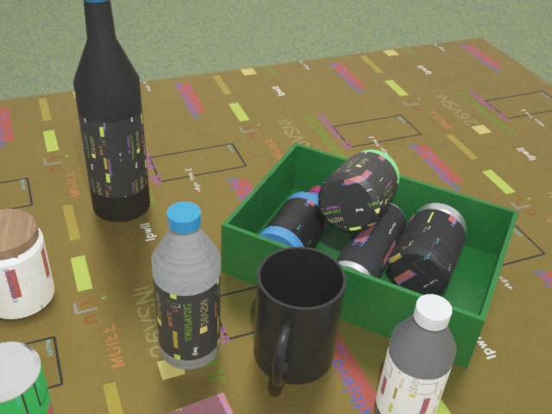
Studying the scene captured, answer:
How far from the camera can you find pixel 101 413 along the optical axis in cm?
62.3

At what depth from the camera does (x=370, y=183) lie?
0.715 meters

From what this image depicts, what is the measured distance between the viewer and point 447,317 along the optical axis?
1.770 feet

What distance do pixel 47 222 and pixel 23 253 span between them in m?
0.180

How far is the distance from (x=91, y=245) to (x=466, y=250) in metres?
0.475

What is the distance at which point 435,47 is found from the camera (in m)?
1.327

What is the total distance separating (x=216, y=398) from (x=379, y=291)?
217 mm

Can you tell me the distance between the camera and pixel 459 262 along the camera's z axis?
0.814 meters

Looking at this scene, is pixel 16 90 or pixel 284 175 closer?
pixel 284 175

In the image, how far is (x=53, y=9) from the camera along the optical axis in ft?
12.079

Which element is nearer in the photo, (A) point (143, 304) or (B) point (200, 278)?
(B) point (200, 278)

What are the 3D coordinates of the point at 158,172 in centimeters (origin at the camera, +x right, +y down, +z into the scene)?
(-17.0, -4.9, 93.6)

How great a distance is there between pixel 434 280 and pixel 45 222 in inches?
19.43

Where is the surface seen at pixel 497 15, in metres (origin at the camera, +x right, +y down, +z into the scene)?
(1.354, -1.174, 3.963)

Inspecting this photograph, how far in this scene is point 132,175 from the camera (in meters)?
0.811

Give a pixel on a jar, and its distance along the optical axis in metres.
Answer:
(429, 249), 0.722 metres

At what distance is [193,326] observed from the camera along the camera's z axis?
0.629 m

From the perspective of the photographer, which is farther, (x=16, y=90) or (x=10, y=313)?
(x=16, y=90)
